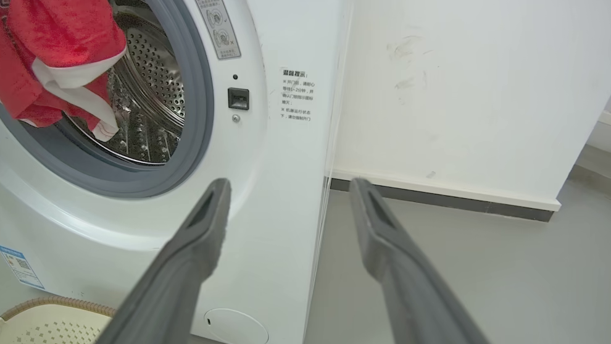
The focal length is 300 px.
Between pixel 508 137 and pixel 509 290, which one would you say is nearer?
pixel 509 290

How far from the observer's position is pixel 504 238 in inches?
34.78

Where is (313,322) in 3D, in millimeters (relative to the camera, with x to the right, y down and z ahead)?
(16, 307, 621)

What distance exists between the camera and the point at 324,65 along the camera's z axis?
26.6cm

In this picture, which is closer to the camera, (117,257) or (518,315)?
(117,257)

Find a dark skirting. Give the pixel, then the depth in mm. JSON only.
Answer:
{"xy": [447, 199], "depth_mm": 971}

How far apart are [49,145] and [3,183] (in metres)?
0.11

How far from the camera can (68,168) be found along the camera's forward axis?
416 mm

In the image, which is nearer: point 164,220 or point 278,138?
point 278,138

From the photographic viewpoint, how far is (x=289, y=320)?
46.7 centimetres

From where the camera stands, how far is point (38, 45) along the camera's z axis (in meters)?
0.22

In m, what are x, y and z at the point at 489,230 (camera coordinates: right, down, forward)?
(0.530, 0.170, 0.907)

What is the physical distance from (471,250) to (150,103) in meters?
0.94

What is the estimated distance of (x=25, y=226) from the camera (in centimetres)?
47.4

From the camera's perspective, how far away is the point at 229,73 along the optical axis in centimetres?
30.4

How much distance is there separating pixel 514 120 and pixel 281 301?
2.519 ft

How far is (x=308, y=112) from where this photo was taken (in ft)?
0.95

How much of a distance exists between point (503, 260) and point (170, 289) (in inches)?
37.01
